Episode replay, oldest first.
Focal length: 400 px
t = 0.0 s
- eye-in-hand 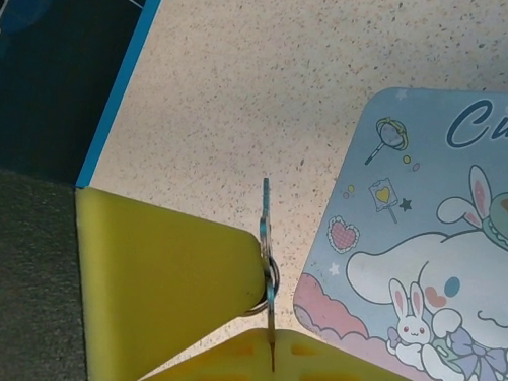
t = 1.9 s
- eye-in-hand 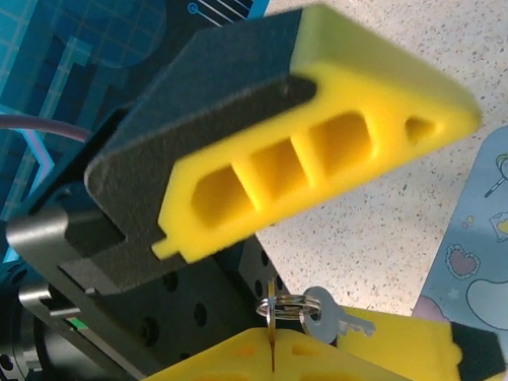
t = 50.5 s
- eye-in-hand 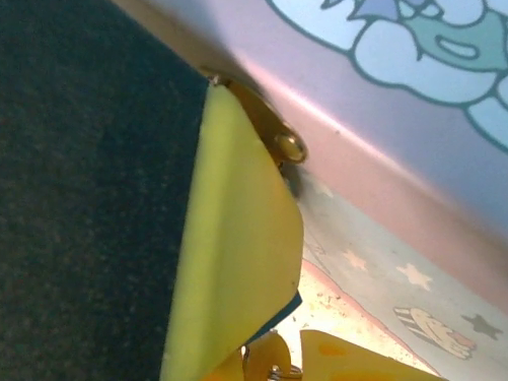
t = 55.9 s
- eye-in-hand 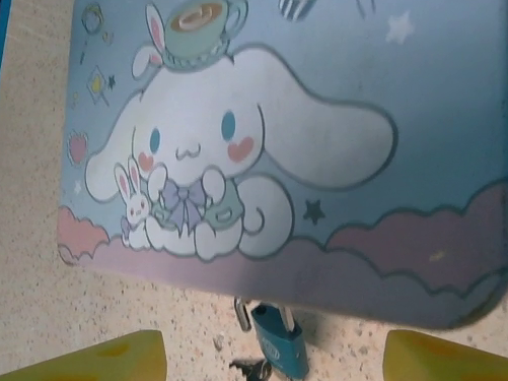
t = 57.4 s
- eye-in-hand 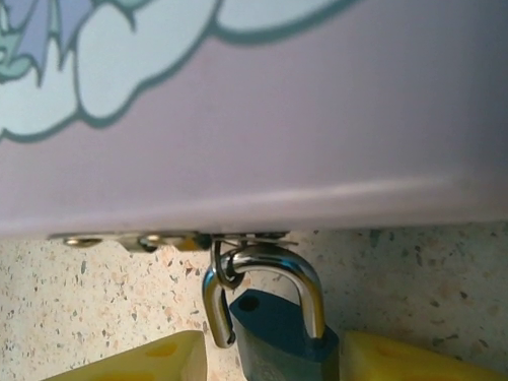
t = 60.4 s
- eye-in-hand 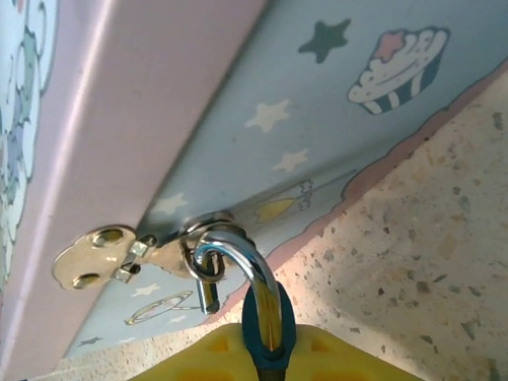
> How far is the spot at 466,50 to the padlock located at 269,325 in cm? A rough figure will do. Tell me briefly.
Approximately 6 cm.
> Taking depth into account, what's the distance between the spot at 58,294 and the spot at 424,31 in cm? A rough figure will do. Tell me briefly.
8 cm
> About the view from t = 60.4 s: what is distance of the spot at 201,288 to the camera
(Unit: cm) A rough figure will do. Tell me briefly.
The depth is 9 cm.
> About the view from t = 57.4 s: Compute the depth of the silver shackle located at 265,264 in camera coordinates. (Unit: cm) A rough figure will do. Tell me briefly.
It's about 8 cm away.
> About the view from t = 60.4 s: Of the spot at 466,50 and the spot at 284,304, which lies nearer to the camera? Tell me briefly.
The spot at 466,50 is nearer the lens.
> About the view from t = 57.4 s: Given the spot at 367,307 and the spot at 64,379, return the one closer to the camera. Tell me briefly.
The spot at 64,379 is closer.
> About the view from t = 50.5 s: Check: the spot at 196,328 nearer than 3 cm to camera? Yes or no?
No
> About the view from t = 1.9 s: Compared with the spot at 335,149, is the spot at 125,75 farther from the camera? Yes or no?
Yes
